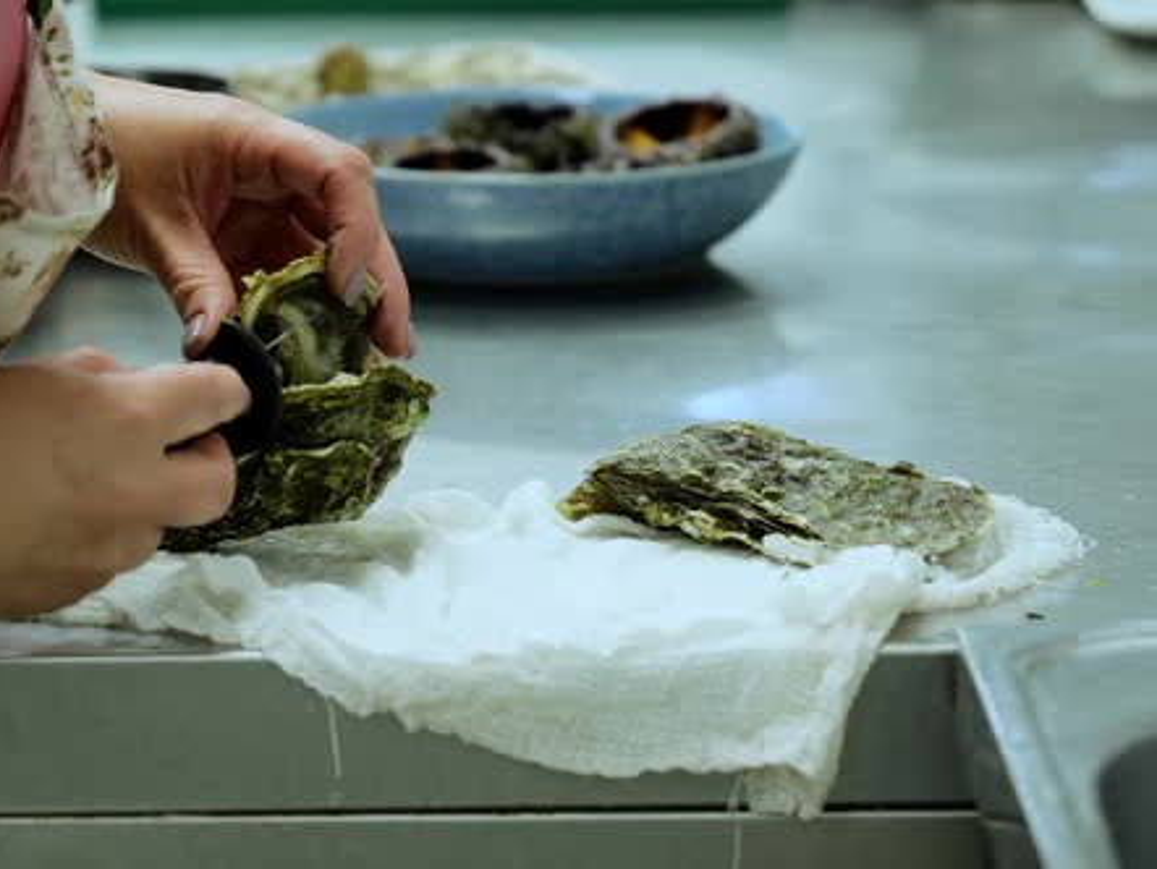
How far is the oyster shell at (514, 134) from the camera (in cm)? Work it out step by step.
Opposite edges: (441, 130), (600, 139)
True size: about 6.6 cm
Size in pixels = sqrt((600 - 441)^2 + (139 - 130)^2) = 159 px
Focal length: about 3410 px
Depth = focal length * true size / size in pixels = 3410 * 6.6 / 159 = 141.5 cm
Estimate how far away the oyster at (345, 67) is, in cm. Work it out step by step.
Opposite edges: (314, 70), (371, 70)
True size: about 3.0 cm
Size in pixels = 371 - 314 = 57 px
Depth = focal length * true size / size in pixels = 3410 * 3.0 / 57 = 179.5 cm
